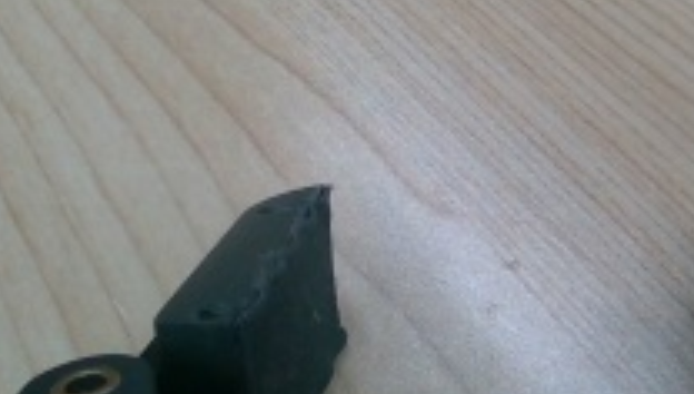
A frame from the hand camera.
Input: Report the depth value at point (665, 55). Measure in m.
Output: Maybe 0.125 m.
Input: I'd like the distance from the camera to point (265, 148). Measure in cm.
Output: Approximately 12.8 cm.
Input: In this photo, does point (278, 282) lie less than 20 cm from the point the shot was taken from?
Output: Yes.
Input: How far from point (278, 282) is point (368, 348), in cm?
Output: Around 3.8 cm, point to point.
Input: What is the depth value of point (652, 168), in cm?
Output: About 11.4 cm from the camera.
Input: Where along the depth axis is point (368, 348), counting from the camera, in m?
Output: Maybe 0.107 m.
